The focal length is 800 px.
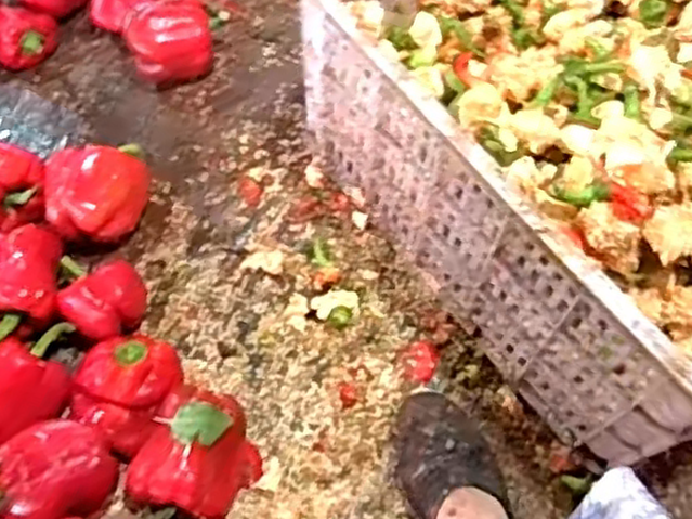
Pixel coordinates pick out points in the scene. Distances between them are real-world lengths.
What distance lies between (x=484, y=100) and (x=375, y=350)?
11.94 inches

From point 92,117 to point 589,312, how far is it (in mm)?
642

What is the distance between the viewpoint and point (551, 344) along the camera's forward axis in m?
0.717

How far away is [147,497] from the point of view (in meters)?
0.741

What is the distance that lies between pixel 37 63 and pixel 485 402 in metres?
0.664

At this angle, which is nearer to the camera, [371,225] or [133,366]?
[133,366]

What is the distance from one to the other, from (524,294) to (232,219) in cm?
35.9

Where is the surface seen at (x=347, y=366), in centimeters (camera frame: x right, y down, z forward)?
(0.3, 10.5, 84.1)

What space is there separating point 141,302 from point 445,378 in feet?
1.052

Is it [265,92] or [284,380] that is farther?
[265,92]

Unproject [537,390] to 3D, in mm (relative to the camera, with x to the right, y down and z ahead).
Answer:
(194, 128, 822)

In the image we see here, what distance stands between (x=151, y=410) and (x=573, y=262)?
42.3 centimetres

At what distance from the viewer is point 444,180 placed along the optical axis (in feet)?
2.306

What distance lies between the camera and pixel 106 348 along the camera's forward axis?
0.789 metres

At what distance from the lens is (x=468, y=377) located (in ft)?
2.778

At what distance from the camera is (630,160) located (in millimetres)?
582

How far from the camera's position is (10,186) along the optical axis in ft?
2.764

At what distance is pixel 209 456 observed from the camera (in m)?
0.750

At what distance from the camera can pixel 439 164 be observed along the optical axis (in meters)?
0.692

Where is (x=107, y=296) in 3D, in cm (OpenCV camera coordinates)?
(-23.3, 3.2, 81.6)
